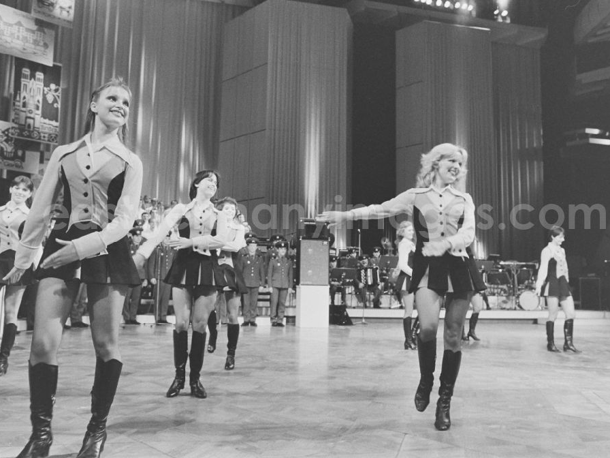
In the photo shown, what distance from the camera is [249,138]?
655 inches

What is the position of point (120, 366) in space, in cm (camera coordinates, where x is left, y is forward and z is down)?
(82, 252, 61)

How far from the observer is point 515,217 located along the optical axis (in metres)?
18.5

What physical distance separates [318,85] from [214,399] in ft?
46.3

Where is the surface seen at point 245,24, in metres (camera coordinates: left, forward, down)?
(1.79, 17.00, -6.12)

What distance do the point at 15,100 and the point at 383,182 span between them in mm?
10822

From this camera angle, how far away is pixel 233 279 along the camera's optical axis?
4599 mm

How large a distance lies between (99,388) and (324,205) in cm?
1421

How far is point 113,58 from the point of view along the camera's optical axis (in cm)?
1600

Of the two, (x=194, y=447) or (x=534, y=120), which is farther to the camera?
(x=534, y=120)

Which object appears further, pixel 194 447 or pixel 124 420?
pixel 124 420

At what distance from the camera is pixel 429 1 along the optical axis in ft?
58.3

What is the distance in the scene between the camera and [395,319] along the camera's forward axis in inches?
556

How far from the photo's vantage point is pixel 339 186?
16856mm

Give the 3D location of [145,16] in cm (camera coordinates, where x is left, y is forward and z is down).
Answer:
(468, 1656, -621)

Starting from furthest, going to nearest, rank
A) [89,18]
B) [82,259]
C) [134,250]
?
[89,18], [134,250], [82,259]

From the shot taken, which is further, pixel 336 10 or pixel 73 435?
pixel 336 10

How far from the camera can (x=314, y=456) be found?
8.38 ft

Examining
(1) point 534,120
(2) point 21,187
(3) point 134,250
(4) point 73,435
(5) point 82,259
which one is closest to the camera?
(5) point 82,259

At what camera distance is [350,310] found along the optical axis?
1388cm

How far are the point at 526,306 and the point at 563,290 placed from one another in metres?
7.78

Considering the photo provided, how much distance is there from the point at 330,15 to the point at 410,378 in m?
14.4

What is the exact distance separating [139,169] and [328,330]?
8.23 metres
